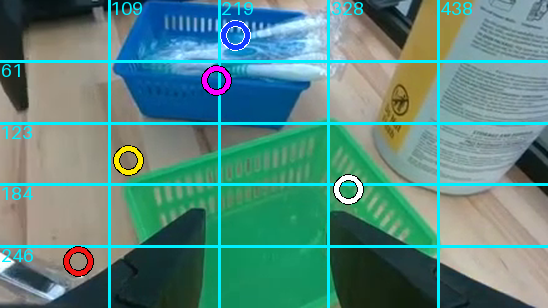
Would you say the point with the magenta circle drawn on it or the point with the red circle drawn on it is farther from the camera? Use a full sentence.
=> Ranking the point with the magenta circle drawn on it and the point with the red circle drawn on it by depth, the farther comes out as the point with the magenta circle drawn on it.
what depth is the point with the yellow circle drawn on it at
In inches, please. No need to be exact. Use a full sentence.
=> The point with the yellow circle drawn on it has a depth from the camera of 12 inches.
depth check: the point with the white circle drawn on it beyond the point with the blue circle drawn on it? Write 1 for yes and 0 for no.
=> 0
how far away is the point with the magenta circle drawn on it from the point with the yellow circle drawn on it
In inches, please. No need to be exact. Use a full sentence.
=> The distance of the point with the yellow circle drawn on it from the point with the magenta circle drawn on it is about 4 inches.
